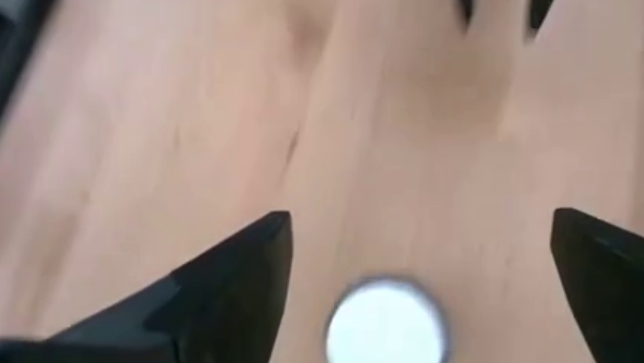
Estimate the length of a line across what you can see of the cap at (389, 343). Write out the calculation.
True span ≈ 5.2 cm
Edges: (325, 343), (448, 343)
Span in the image = 448 - 325 = 123 px
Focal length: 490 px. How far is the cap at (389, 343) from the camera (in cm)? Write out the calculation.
Depth = focal length × true span / span in the image = 490 × 5.2 / 123 = 20.7 cm
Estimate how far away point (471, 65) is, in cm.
36.2
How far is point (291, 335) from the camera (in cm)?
30.3
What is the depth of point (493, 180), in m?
0.334
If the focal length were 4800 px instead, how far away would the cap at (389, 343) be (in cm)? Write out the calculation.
Depth = focal length × true span / span in the image = 4800 × 5.2 / 123 = 202.9 cm
